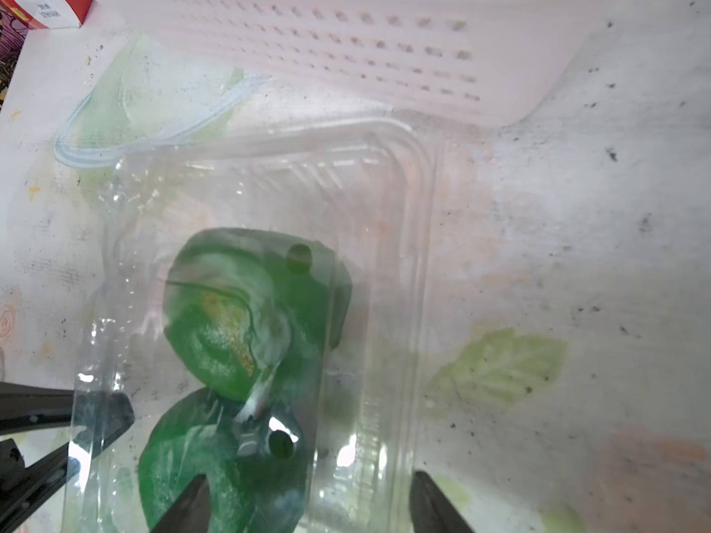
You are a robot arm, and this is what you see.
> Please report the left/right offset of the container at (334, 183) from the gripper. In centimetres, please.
right by 1.3 cm
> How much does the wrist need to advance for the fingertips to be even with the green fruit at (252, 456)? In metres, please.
0.025 m
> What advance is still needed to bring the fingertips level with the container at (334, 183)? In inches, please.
5.4 in
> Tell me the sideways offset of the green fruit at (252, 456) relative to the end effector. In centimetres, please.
left by 2.2 cm
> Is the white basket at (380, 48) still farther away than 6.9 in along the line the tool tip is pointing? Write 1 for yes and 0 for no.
0
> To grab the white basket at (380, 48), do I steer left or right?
right
